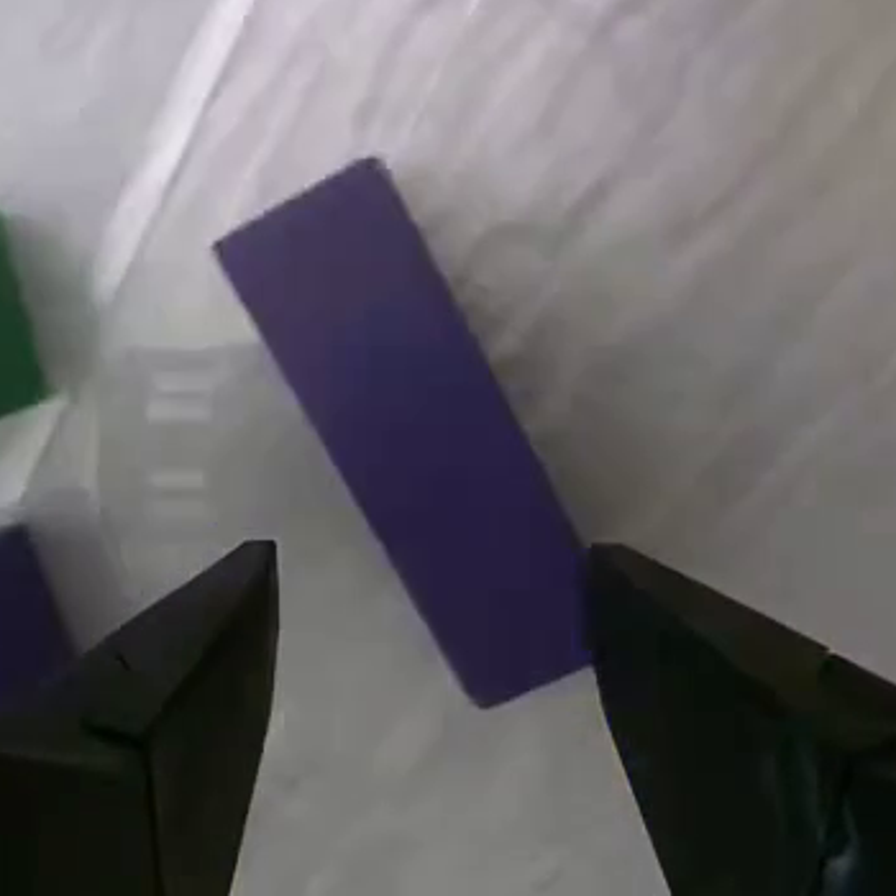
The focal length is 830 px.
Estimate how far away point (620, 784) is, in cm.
13.4
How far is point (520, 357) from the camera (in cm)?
12.0
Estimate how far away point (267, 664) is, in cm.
9.9
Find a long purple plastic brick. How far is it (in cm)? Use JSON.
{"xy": [328, 264], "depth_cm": 10.5}
